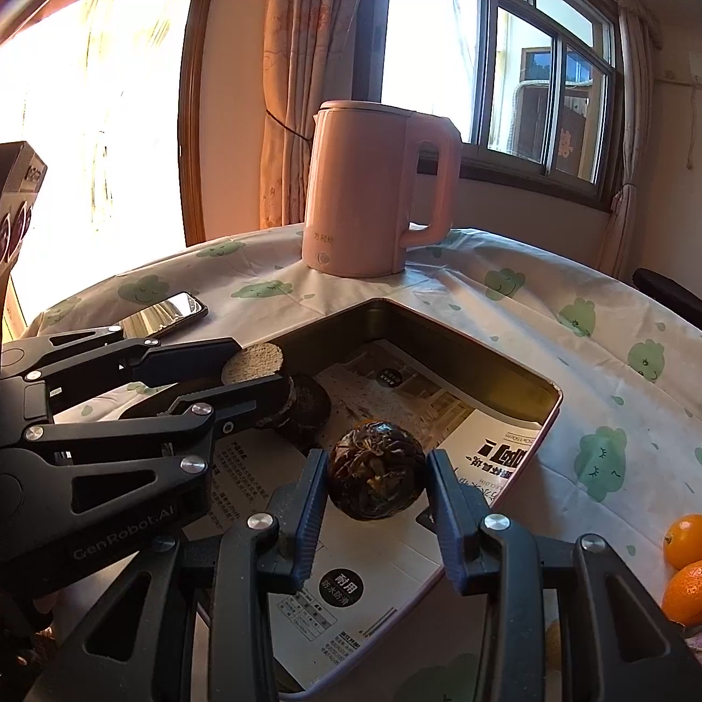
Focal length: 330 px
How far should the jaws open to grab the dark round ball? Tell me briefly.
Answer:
Approximately 0.032m.
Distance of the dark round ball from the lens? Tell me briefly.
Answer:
0.099m.
